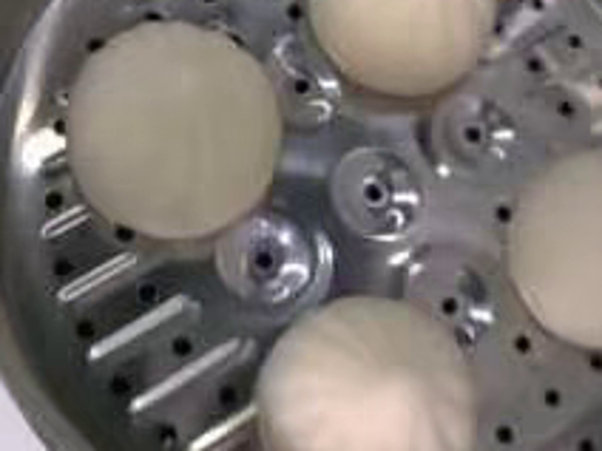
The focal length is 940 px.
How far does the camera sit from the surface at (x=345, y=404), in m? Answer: 0.292 metres.
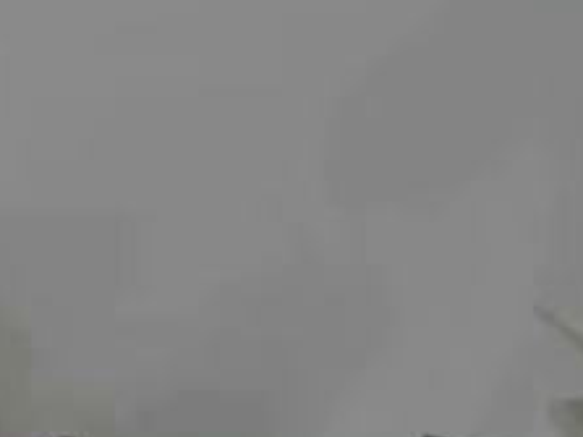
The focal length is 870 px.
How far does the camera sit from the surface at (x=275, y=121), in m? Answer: 0.688 metres.
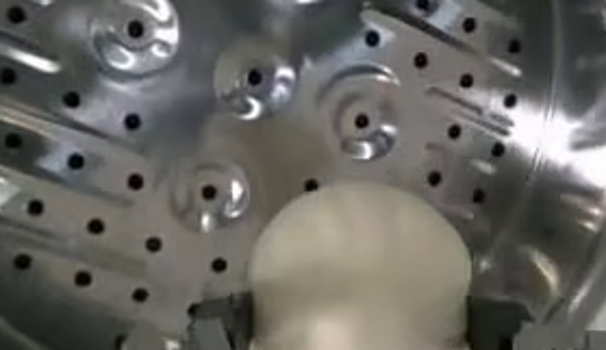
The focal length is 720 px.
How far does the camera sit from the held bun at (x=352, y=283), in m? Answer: 0.230 metres.
